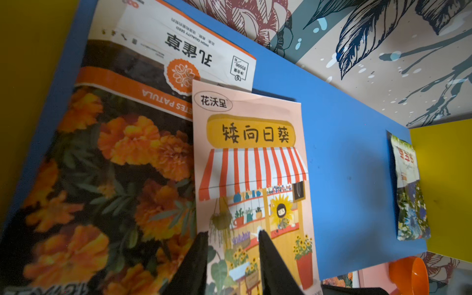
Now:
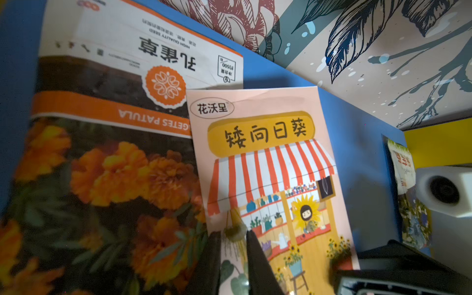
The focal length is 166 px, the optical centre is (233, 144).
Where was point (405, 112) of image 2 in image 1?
[416, 111]
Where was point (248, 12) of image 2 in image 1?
[262, 7]
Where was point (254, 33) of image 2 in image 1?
[267, 28]
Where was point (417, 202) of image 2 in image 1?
[417, 197]
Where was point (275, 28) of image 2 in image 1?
[287, 24]
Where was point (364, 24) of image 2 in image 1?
[376, 21]
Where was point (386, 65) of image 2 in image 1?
[397, 62]
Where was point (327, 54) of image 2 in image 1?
[337, 51]
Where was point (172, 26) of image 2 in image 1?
[195, 25]
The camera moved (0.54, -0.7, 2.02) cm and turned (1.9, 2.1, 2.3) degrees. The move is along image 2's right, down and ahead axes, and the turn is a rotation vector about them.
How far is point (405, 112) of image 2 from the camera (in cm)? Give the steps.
In image 1: (416, 111)
Lens distortion: small
Without the rotation = (416, 111) rotated by (-1.9, -2.1, -2.3) degrees = (401, 111)
Disparity in x = 401 - 405 = -4 px, too small to triangulate
Depth by eye ~ 53.7 cm
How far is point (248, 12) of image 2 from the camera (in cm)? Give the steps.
In image 1: (262, 7)
Lens distortion: small, but non-square pixels can throw off triangulation
Depth by eye ~ 28.6 cm
